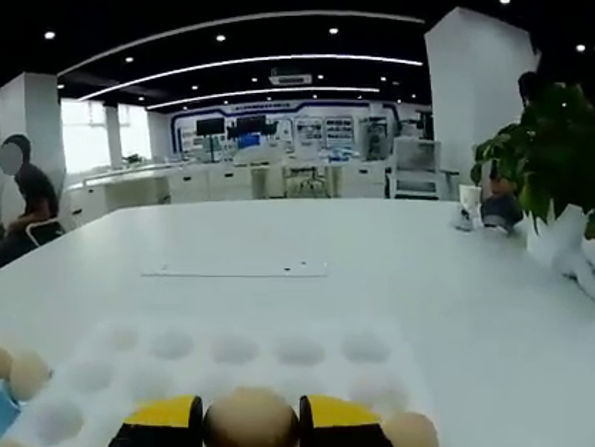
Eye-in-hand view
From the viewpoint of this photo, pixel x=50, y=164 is 3.21 m away.
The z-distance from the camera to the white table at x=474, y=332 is 0.28 m.
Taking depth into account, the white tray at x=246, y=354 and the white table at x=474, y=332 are 0.25 m apart.
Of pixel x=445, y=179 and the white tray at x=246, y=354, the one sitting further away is pixel x=445, y=179.
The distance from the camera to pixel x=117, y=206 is 2.84 m.
